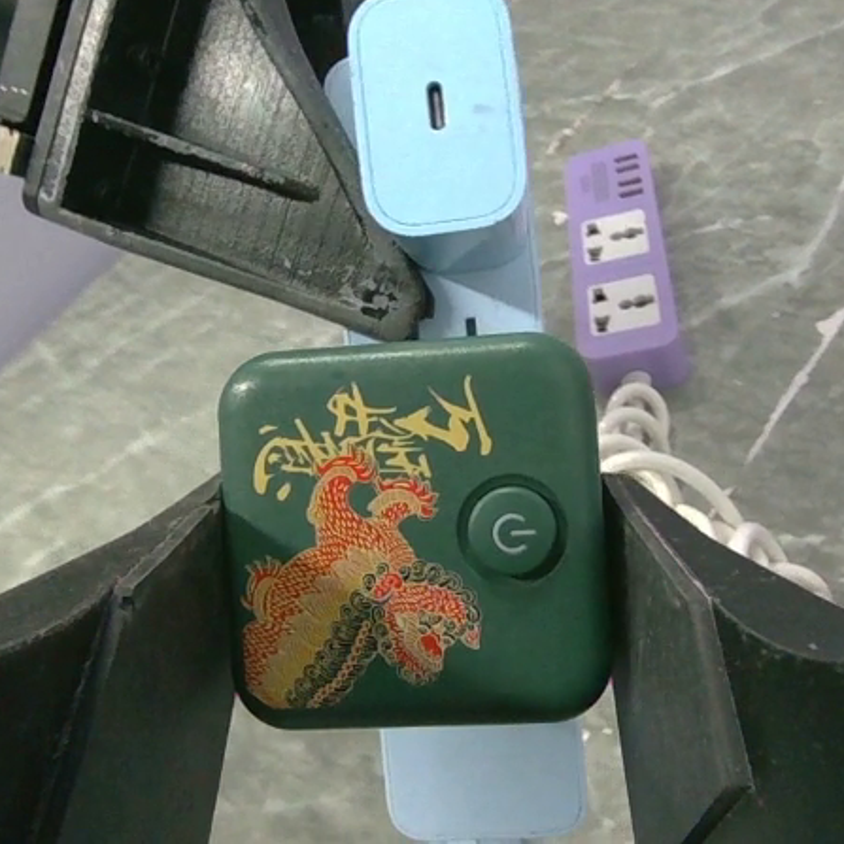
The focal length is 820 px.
Operator: Viewing this photo on a small screen that starts at the top and scrolls down, which of the dark green socket cube near (414,531) or the light blue socket strip near (482,782) comes into view last?
Robot: The light blue socket strip.
Operator: If this image were shown on a transparent display and viewed from its front, is the light blue socket strip near (482,782) to the right or left of the purple power strip near (625,314)?
Robot: Left.
Operator: A horizontal line sweeps up the photo from the bottom edge. Which of the dark green socket cube near (414,531) or the purple power strip near (625,314) does it touch first?
Robot: The dark green socket cube.
Operator: Seen from the camera, does reaching the purple power strip near (625,314) from its left put the hand between the light blue socket strip near (482,782) and the purple power strip near (625,314)?
Robot: Yes.
